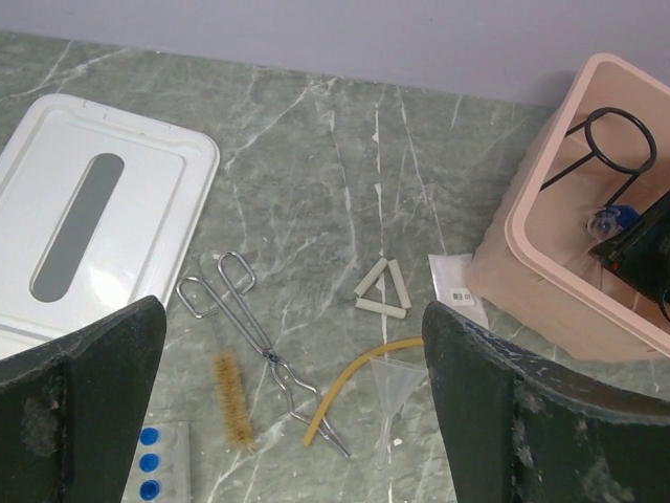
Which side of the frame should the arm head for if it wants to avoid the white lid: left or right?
Right
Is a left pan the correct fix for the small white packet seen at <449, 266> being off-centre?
No
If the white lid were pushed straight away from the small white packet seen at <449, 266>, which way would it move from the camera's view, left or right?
Left
